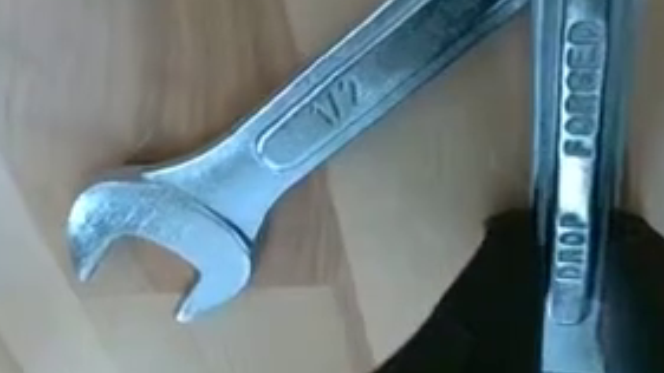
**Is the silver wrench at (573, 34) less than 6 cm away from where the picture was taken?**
no

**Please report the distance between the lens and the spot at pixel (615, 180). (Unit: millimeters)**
86 mm

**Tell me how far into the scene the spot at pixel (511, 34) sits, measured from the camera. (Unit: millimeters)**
81 mm

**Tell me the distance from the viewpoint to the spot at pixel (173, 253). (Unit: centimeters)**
10.8 cm

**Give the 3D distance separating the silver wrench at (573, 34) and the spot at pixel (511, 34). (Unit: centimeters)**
0.7 cm

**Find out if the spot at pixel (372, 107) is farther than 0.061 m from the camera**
yes

